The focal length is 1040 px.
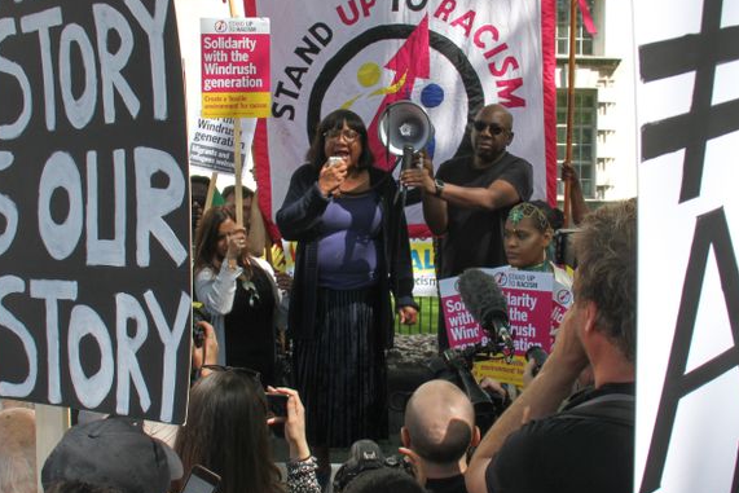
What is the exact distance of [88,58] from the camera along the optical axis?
7.13 feet

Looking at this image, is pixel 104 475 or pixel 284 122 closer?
pixel 104 475

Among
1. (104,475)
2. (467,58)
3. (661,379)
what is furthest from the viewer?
(467,58)

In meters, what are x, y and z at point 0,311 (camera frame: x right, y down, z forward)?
(-0.84, 0.15, 2.36)

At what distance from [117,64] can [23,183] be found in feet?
1.32

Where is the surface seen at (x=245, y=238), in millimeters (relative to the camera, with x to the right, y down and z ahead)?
(-598, -37, 5004)

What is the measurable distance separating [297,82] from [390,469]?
425 centimetres

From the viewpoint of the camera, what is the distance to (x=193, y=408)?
8.84ft

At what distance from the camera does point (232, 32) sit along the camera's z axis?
5.31 metres

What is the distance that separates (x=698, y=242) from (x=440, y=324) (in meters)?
3.88

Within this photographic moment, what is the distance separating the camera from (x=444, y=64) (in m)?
6.15

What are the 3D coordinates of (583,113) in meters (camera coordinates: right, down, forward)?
(5.23, -3.26, 25.54)

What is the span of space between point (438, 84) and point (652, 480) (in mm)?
4954

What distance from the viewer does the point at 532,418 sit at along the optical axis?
2.09 m

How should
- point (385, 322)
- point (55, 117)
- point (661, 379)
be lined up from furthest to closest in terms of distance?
point (385, 322)
point (55, 117)
point (661, 379)

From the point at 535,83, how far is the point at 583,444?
4.45 m

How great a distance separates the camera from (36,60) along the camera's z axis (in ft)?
7.48

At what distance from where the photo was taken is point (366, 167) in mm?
4985

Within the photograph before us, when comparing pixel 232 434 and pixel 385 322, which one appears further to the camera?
pixel 385 322

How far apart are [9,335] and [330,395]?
268 cm

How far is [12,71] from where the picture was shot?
2333 mm

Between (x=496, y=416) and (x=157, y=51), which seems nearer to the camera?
(x=157, y=51)

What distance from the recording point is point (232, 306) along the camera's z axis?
5.16 m
